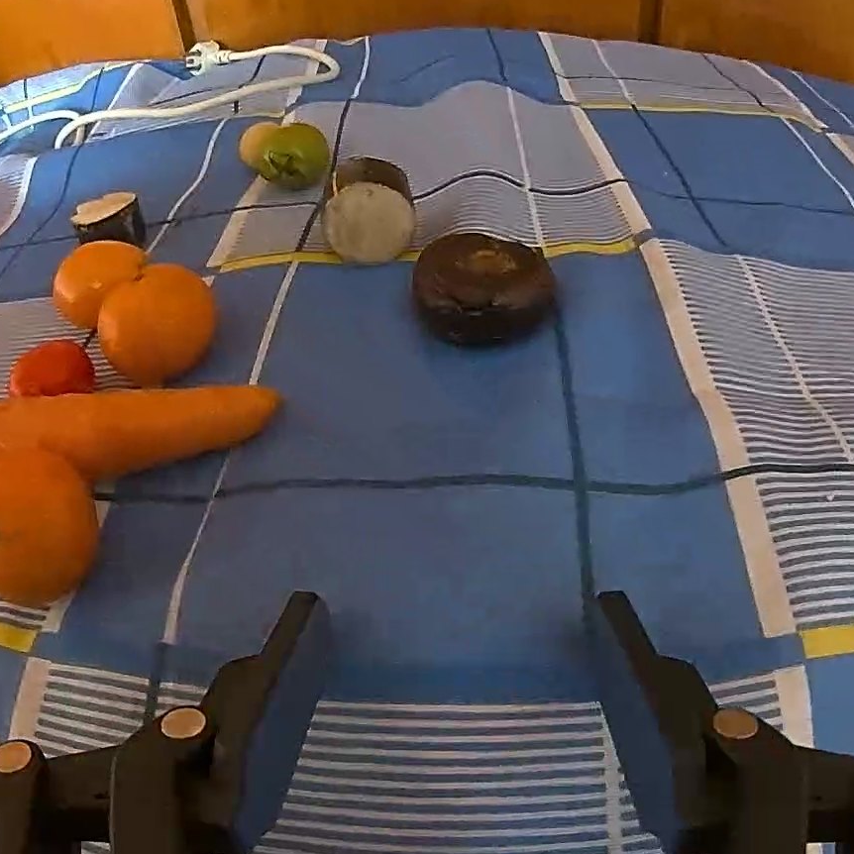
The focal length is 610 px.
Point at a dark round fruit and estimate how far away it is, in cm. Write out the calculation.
Pixel: (482, 286)
Endpoints: (411, 289), (555, 289)
Span in the image = 555 - 411 = 144 px
True span ~ 4.3 cm
Depth = focal length * true span / span in the image = 610 * 4.3 / 144 = 18.2 cm
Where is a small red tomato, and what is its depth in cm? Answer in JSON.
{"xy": [52, 371], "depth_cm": 15.9}
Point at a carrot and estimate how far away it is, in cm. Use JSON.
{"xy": [124, 430], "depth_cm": 14.1}
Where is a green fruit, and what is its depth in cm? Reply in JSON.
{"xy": [294, 153], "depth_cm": 24.2}
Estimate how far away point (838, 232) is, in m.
0.23
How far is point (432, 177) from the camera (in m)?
0.25
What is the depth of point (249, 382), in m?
0.18
